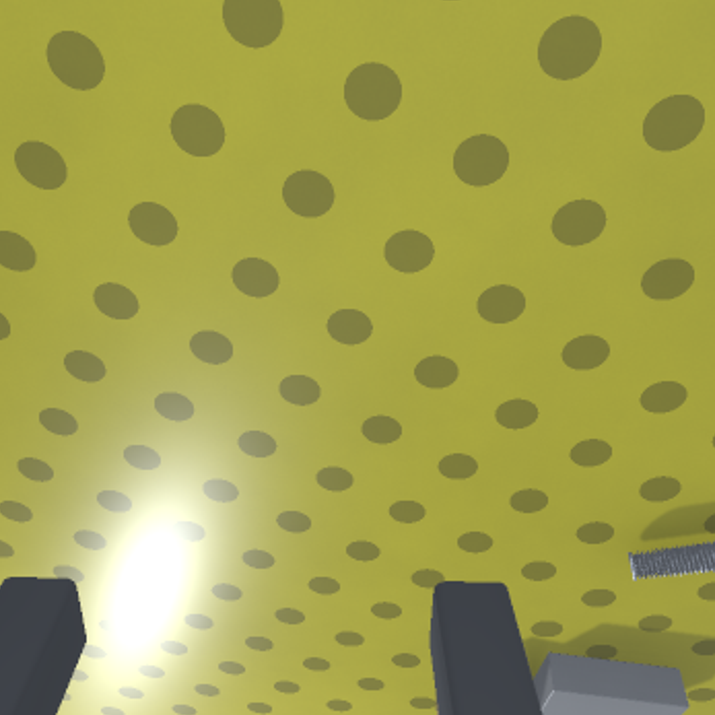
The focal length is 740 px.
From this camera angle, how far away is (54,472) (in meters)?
0.250

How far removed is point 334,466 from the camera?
23.7 centimetres

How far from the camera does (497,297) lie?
19.0cm

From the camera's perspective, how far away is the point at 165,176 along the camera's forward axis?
174 millimetres

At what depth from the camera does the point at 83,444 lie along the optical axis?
9.41 inches

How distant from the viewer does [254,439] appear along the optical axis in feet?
0.760

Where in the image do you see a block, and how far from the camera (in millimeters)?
(608, 695), 291 millimeters

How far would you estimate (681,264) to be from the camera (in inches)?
7.09
